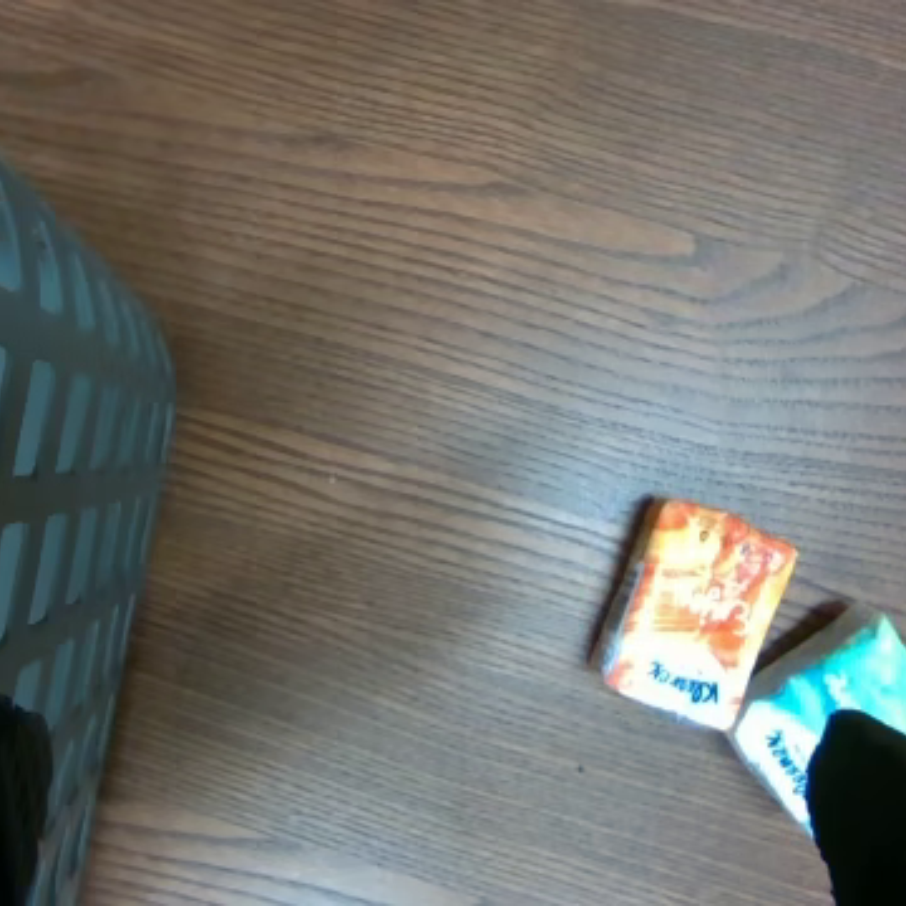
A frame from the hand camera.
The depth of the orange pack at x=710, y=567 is 31 cm.
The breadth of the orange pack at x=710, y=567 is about 6 cm.
